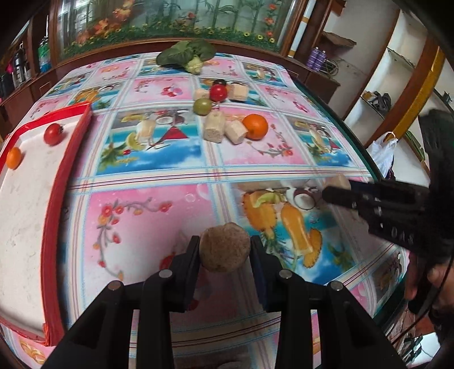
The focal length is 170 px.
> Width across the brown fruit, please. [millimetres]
31
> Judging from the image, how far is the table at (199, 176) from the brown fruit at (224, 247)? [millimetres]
93
